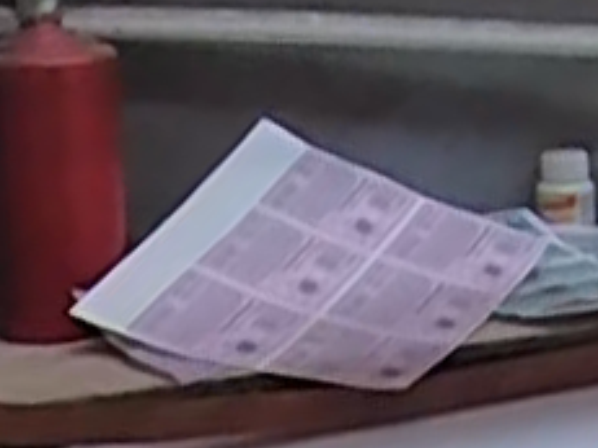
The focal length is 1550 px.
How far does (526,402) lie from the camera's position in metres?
0.815

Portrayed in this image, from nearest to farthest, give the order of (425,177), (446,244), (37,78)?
(37,78)
(446,244)
(425,177)

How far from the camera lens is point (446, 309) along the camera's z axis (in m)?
0.921

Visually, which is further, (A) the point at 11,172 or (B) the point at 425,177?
(B) the point at 425,177

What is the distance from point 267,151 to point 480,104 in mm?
156

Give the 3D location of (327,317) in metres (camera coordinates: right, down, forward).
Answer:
(0.017, 0.055, 0.918)

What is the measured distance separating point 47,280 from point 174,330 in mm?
84

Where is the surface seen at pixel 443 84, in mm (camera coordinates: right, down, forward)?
(99, -95, 1054)

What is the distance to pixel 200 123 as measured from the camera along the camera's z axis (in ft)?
3.358

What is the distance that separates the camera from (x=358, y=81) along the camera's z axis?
1.040 meters

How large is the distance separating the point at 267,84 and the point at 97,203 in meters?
0.167

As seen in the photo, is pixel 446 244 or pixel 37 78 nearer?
pixel 37 78

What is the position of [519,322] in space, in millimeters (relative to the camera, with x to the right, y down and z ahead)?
(129, 58, 910)

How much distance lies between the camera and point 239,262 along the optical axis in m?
0.953

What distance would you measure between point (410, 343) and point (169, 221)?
189 mm

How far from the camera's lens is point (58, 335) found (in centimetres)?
92.3

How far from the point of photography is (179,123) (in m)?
1.010

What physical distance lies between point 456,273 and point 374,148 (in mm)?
146

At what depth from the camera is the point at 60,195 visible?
3.006 feet

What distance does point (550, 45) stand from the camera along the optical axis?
1042mm

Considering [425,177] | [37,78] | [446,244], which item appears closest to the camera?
[37,78]

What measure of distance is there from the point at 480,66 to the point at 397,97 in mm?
60
